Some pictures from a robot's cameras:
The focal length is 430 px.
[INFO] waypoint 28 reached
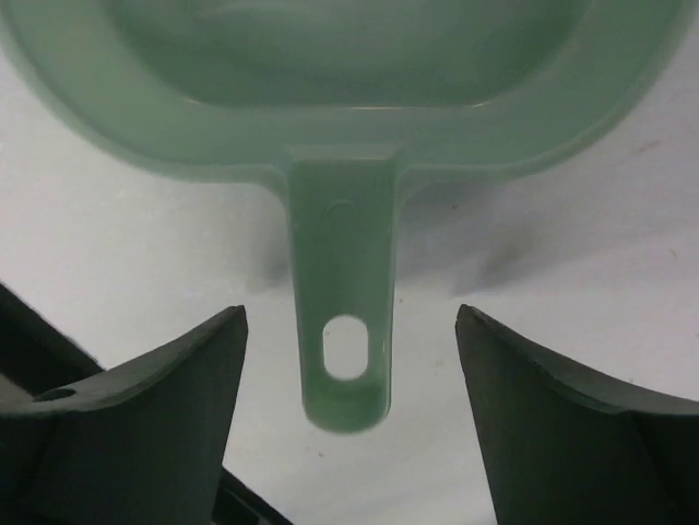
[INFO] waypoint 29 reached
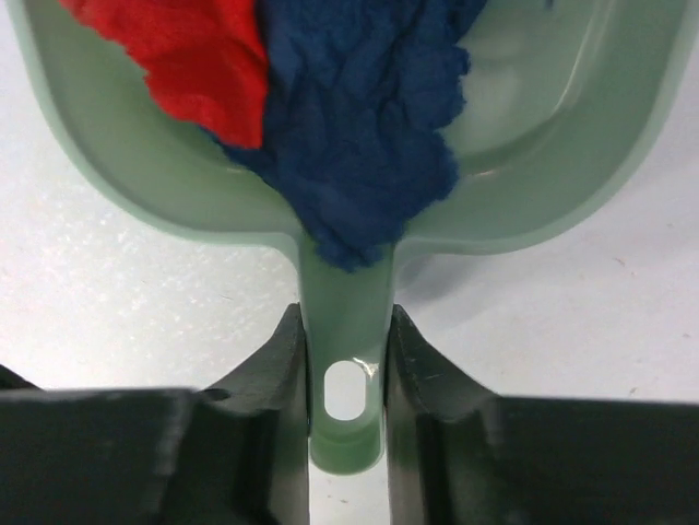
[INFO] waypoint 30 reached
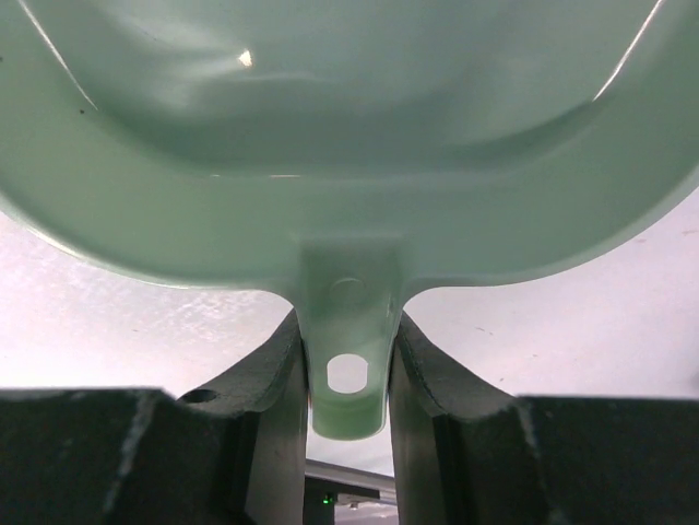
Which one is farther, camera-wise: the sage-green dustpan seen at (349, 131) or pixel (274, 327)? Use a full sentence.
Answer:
Of the sage-green dustpan seen at (349, 131) and pixel (274, 327), the camera is farther from pixel (274, 327).
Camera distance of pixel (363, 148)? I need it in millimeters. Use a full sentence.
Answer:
Looking through the camera, pixel (363, 148) is about 109 mm away.
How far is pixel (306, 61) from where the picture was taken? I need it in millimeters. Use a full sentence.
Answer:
The depth at pixel (306, 61) is 92 mm.
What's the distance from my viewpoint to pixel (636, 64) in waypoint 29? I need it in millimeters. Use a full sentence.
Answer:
Relative to the camera, pixel (636, 64) in waypoint 29 sits at a depth of 97 mm.
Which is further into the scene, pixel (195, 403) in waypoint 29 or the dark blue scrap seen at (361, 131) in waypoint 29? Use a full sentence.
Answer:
For pixel (195, 403) in waypoint 29 versus the dark blue scrap seen at (361, 131) in waypoint 29, the deeper object is the dark blue scrap seen at (361, 131) in waypoint 29.
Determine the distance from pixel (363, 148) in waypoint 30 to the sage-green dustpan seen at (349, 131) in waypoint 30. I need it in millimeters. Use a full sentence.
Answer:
As the crow flies, pixel (363, 148) in waypoint 30 to the sage-green dustpan seen at (349, 131) in waypoint 30 is 6 mm.
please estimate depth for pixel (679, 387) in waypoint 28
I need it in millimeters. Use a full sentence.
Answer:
The distance from the camera to pixel (679, 387) in waypoint 28 is 194 mm.
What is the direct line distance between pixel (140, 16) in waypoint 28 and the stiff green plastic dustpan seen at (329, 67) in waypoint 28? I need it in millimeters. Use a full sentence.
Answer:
The segment joining pixel (140, 16) in waypoint 28 and the stiff green plastic dustpan seen at (329, 67) in waypoint 28 has a length of 49 mm.
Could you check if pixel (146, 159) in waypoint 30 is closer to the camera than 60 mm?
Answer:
Nope
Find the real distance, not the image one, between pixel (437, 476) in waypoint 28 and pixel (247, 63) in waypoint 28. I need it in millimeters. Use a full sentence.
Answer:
The estimated distance from pixel (247, 63) in waypoint 28 to pixel (437, 476) in waypoint 28 is 227 mm.
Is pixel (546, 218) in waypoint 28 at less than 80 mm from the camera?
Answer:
Nope
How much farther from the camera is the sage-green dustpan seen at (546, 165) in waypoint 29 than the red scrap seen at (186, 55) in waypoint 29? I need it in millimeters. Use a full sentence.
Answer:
Compared with the red scrap seen at (186, 55) in waypoint 29, the sage-green dustpan seen at (546, 165) in waypoint 29 is farther from the lens by 25 mm.
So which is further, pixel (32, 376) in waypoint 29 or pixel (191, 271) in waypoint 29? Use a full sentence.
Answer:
Between pixel (32, 376) in waypoint 29 and pixel (191, 271) in waypoint 29, the greater distance from the camera belongs to pixel (32, 376) in waypoint 29.
